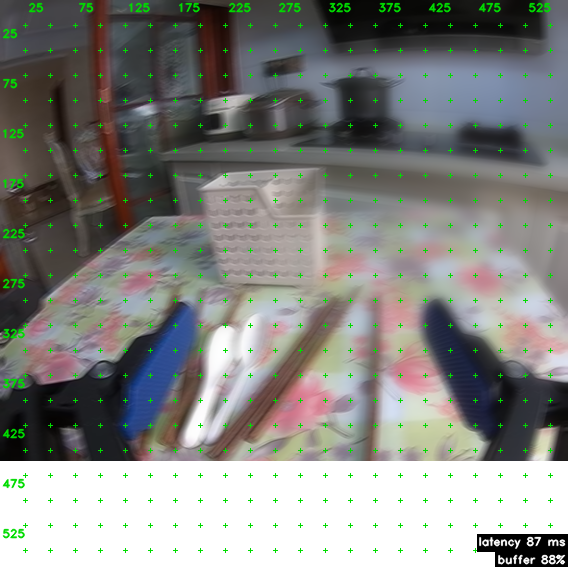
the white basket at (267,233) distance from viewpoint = 40.3 centimetres
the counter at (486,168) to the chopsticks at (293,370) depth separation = 33.8 centimetres
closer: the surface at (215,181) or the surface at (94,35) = the surface at (215,181)
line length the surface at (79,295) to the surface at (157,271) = 15.5 centimetres
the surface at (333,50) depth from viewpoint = 133.3 centimetres
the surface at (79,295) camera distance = 45.6 centimetres
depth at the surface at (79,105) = 387.5 centimetres
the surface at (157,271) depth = 51.4 centimetres
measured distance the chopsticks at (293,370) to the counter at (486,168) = 64.6 centimetres
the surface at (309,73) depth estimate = 146.0 centimetres
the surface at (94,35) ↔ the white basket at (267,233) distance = 150.1 centimetres
